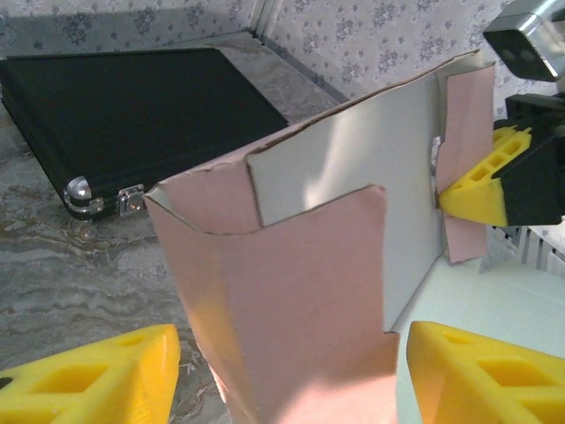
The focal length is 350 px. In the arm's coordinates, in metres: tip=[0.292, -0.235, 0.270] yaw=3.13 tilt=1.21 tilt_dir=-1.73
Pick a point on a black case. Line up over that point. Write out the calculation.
Black case: pixel (110, 123)
Going straight down, the gripper lands at: (291, 342)
Offset right in the picture ≈ -0.139 m
Offset up in the picture ≈ 0.282 m
Picture right, in the arm's axes = (cos(yaw), sin(yaw)) = (cos(3.13), sin(3.13)) = (-1.000, 0.012)
Picture up, in the arm's axes = (-sin(yaw), cos(yaw)) = (-0.012, -1.000)
Move = offset right × picture right + offset up × picture up = -0.139 × (-1.000, 0.012) + 0.282 × (-0.012, -1.000) = (0.136, -0.284) m
Target = tip + move = (0.292, -0.235) + (0.136, -0.284) = (0.428, -0.519) m
Distance to move = √(0.136² + (-0.284)²) = 0.315 m
Lined up before moving (within 0.02 m)? 0.315 ≥ 0.02, so no
